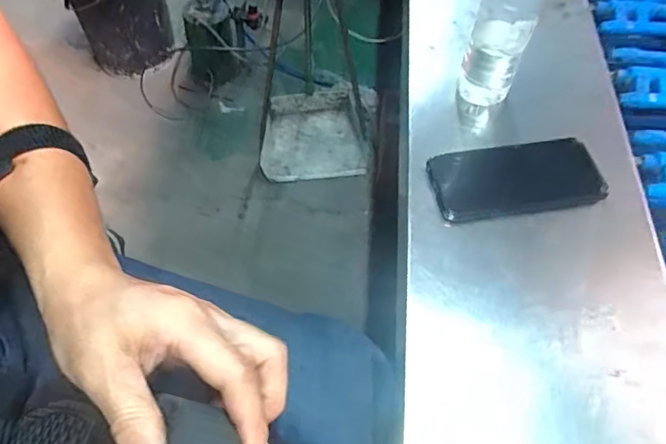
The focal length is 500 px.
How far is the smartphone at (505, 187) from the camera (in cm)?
50.9
